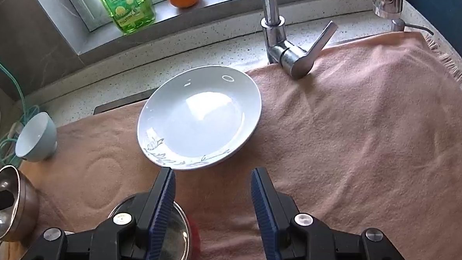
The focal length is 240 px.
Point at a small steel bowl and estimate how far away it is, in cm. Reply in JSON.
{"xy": [179, 235], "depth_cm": 23.1}
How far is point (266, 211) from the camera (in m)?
0.086
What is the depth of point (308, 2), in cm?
44.6
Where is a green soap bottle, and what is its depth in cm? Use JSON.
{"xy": [127, 2], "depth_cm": 43.3}
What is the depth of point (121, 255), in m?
0.063
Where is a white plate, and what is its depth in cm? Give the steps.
Location: (201, 115)
Endpoints: (140, 145), (258, 90)
Apparent span = √((258 − 140)² + (145 − 90)²) = 130 px
Real span ≈ 17.9 cm
Distance = focal length × real span / apparent span = 240 × 17.9 / 130 = 33.0 cm
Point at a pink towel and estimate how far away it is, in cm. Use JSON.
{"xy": [377, 140], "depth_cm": 24.9}
